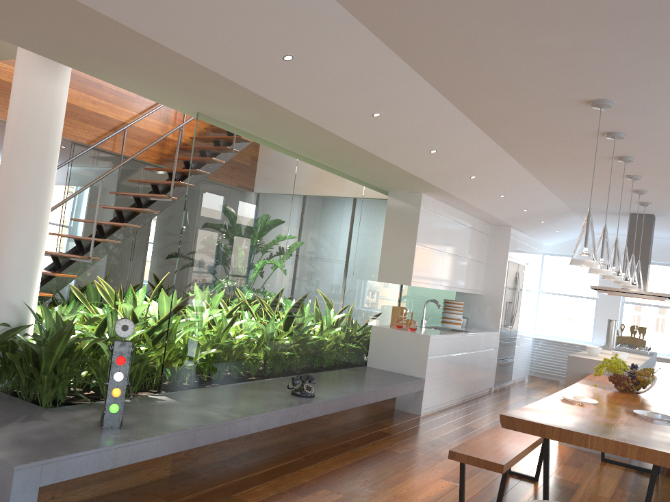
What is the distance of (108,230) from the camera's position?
5.68 meters

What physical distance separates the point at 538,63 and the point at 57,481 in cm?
305

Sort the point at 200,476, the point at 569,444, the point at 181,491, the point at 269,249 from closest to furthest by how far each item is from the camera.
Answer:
the point at 181,491 < the point at 200,476 < the point at 269,249 < the point at 569,444

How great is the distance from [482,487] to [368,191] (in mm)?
3113

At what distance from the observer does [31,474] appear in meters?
2.50

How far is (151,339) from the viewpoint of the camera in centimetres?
440

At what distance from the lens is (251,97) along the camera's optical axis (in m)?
3.55

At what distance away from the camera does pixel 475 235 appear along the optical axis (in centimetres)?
794

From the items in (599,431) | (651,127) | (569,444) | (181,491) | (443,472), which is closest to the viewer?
(599,431)

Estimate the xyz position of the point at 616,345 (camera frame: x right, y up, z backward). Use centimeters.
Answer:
(354, -118, -763)

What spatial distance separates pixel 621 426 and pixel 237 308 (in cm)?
269

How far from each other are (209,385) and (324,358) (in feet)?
5.19

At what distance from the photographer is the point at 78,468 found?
2.69 meters

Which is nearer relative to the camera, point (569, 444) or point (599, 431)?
point (599, 431)

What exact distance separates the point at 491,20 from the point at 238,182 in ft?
7.57

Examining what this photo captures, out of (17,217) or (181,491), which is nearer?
(181,491)

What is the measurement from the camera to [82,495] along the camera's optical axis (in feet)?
10.1

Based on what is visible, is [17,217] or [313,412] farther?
[313,412]

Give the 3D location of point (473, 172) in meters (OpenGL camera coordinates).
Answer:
(1.27, 0.73, -5.59)

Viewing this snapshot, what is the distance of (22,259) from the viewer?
380cm

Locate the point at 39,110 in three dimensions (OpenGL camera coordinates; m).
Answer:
(-1.87, 0.89, -3.82)

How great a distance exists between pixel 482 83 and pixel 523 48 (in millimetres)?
582

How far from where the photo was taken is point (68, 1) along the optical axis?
8.12 feet
